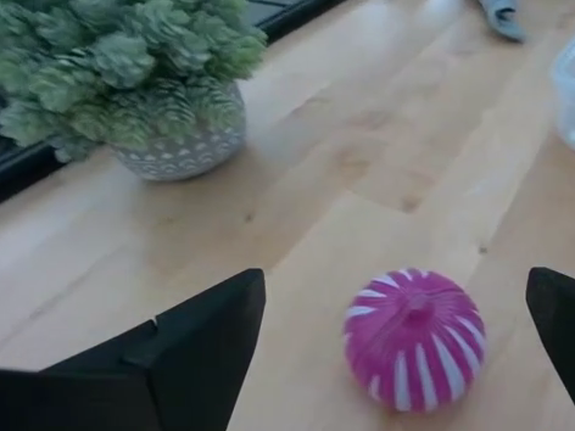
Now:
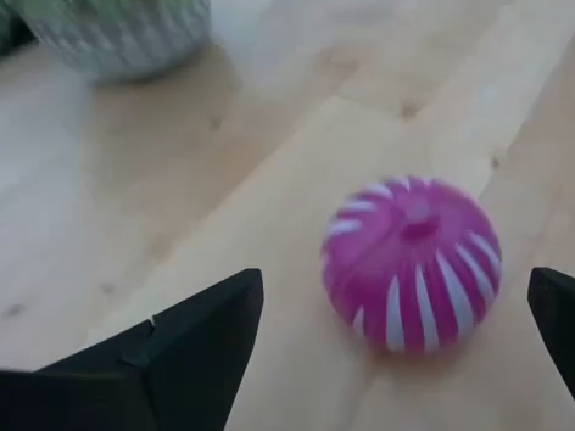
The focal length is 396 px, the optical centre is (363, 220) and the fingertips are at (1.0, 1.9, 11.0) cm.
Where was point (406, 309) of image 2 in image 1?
[410, 379]
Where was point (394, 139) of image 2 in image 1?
[398, 230]
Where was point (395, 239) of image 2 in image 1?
[401, 323]
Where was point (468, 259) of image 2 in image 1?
[458, 339]
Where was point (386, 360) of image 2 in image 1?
[397, 418]
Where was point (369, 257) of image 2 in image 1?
[381, 337]
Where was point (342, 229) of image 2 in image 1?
[360, 313]
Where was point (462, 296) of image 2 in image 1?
[454, 368]
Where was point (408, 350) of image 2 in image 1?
[413, 410]
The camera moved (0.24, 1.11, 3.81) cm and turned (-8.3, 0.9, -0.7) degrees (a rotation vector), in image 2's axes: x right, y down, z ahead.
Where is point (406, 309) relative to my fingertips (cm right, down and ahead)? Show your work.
In image 1: (410, 379)
Lens distortion: small
Corrected for the turn = (410, 379) rotated by (8.3, -0.9, 0.7) degrees = (400, 316)
Parallax in y = 316 − 309 = 7 px, too small to triangulate
Estimated depth ≈ 10.4 cm
Right of the camera = (x − centre x) × depth / focal length = (406 − 363) × 10.4 / 396 = 1.1 cm
Down from the camera = (y − centre y) × depth / focal length = (309 − 220) × 10.4 / 396 = 2.3 cm
Offset = (right, down, depth) − fingertips = (1.1, 2.3, 10.4) − (1.0, 1.9, 11.0) = (0.1, 0.4, -0.6) cm
If I closed now, would that point be between the fingertips? yes
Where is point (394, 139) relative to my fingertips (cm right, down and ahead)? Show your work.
In image 1: (398, 230)
Lens distortion: small
Corrected for the turn = (398, 230) rotated by (8.3, -0.9, 0.7) degrees = (392, 173)
Parallax in y = 173 − 139 = 34 px
Pixels from centre = 173 − 220 = -47 px
Depth = (focal length × move down − pixels from centre × move ahead) / parallax = (396 × 1.11 − (-47) × 3.81) / 34 = (439.56 − (-179.07)) / 34 = 618.63 / 34 = 18.2 cm
Right of the camera = (x − centre x) × depth / focal length = (394 − 363) × 18.2 / 396 = 1.4 cm
Down from the camera = (y − centre y) × depth / focal length = (139 − 220) × 18.2 / 396 = -3.7 cm
Offset = (right, down, depth) − fingertips = (1.4, -3.7, 18.2) − (1.0, 1.9, 11.0) = (0.4, -5.6, 7.2) cm
If I closed now, would that point be between the fingertips? no
